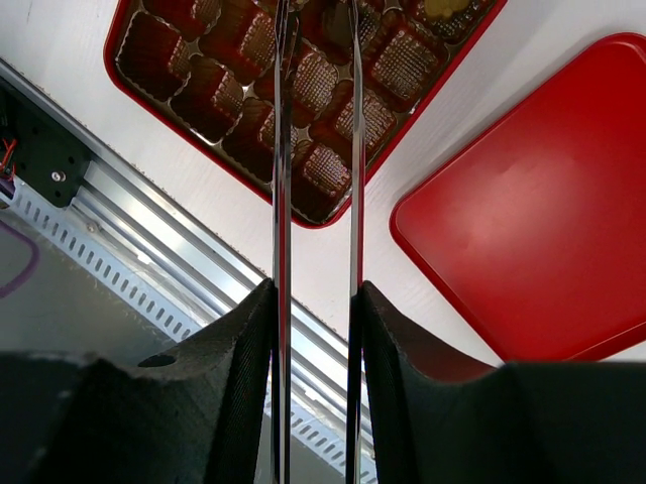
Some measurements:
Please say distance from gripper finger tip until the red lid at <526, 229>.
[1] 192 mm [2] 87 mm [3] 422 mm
[1]
